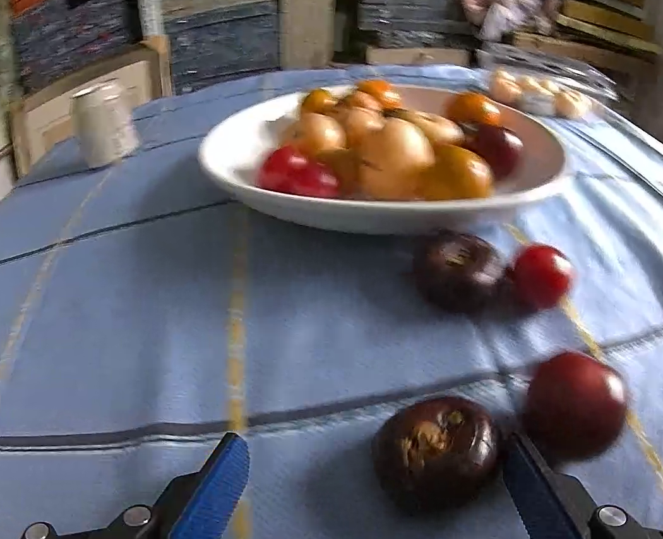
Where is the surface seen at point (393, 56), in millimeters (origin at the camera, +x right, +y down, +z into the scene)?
(185, -739, 1181)

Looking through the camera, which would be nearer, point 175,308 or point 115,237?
point 175,308

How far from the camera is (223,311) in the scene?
0.178m

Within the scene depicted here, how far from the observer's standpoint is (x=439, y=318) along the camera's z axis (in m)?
0.165

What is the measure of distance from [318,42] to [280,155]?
3.976ft

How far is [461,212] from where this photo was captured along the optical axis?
165 millimetres

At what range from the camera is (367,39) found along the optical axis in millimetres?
1189

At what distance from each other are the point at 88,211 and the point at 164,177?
0.239 feet

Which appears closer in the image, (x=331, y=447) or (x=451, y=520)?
(x=451, y=520)

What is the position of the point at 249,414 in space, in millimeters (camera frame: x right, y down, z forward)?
(-32, 53, 136)

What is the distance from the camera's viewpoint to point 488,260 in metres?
0.162

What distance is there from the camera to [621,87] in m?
1.164

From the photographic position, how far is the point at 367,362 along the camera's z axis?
0.150m

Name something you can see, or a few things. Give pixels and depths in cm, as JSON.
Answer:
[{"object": "blue tablecloth", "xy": [135, 309], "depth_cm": 18.5}, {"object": "white bowl", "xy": [375, 214], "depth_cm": 16.7}, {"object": "dark fruit", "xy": [436, 452], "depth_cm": 9.9}]

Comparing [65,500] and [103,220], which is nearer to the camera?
[65,500]

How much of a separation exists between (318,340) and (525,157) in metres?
0.212

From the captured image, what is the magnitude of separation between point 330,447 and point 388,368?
0.130 feet

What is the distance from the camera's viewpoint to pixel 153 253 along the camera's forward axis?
0.725 ft
